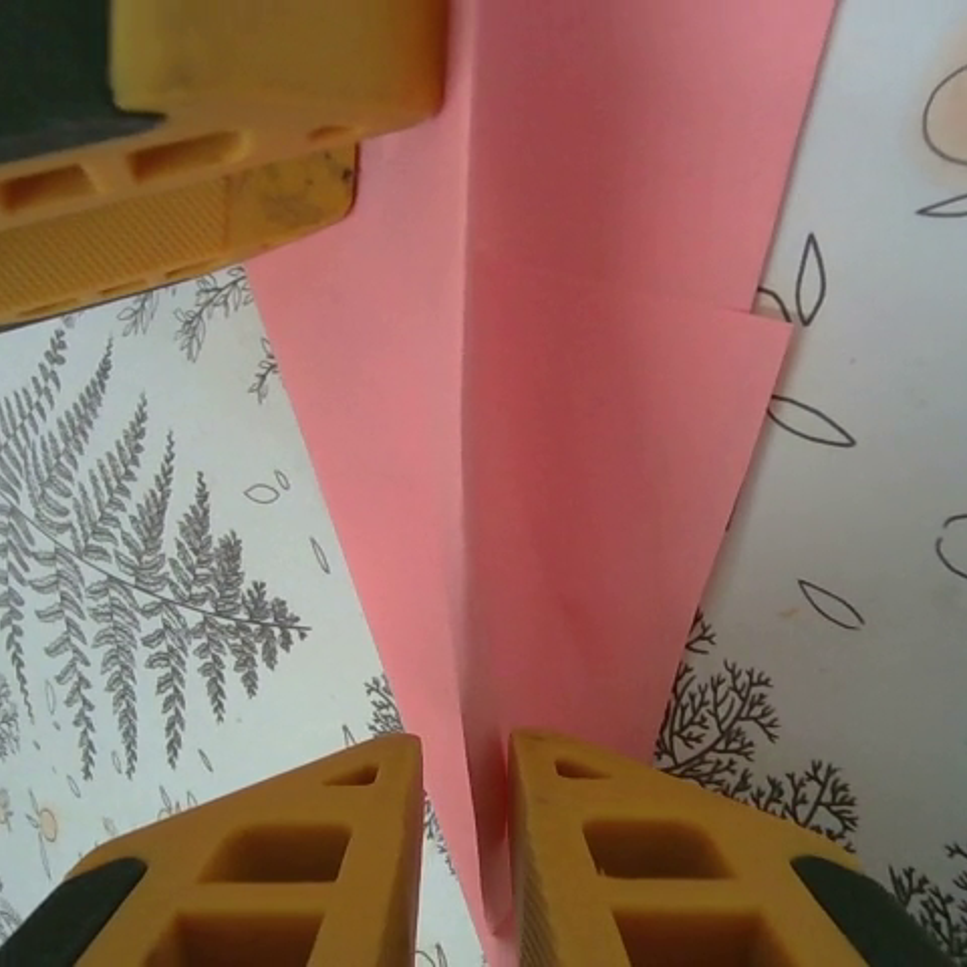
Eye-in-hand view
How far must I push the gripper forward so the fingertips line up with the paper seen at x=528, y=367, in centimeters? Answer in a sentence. The paper seen at x=528, y=367 lies ahead of the gripper tips, along the gripper axis, by 3.2cm.
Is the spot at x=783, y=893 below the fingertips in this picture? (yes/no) Yes.
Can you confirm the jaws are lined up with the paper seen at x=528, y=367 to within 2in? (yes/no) Yes
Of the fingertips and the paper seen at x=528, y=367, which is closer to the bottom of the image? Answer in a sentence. The fingertips are closer to the bottom edge than the paper seen at x=528, y=367.
